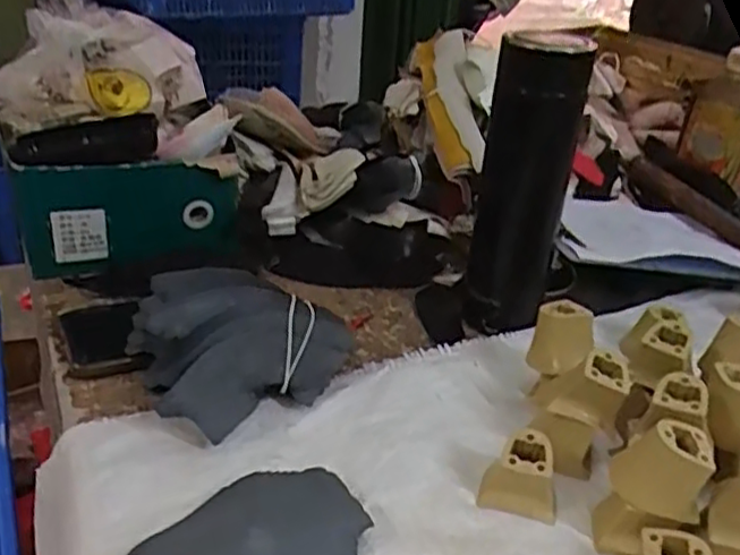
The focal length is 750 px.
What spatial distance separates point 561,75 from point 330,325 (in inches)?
9.05

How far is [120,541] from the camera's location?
1.255ft

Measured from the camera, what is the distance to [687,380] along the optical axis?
1.436 feet

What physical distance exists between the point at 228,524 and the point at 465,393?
20.2 centimetres

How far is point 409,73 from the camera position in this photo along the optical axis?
875 mm

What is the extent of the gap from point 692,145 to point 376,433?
1.693ft

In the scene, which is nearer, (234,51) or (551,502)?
(551,502)

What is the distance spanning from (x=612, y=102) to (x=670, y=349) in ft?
1.493

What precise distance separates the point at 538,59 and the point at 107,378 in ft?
1.191

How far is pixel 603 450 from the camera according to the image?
18.25 inches

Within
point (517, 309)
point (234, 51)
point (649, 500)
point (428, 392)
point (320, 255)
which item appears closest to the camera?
point (649, 500)

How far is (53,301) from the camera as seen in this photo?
593 millimetres

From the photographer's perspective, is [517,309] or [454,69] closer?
[517,309]

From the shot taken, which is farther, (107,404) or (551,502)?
(107,404)

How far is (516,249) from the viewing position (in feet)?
1.911

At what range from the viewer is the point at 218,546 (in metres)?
0.364

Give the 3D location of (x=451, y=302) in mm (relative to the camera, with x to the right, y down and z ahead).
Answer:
(71, 22, 646)

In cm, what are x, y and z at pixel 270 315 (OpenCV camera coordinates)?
(-6.5, 2.5, 48.6)

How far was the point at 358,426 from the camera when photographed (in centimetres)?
47.8

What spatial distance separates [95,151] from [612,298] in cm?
45.9

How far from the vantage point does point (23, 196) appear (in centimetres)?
60.9

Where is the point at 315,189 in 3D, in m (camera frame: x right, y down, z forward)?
(-0.054, -0.087, 0.742)

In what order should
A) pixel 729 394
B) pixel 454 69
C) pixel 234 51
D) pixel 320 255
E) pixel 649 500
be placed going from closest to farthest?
pixel 649 500
pixel 729 394
pixel 320 255
pixel 454 69
pixel 234 51
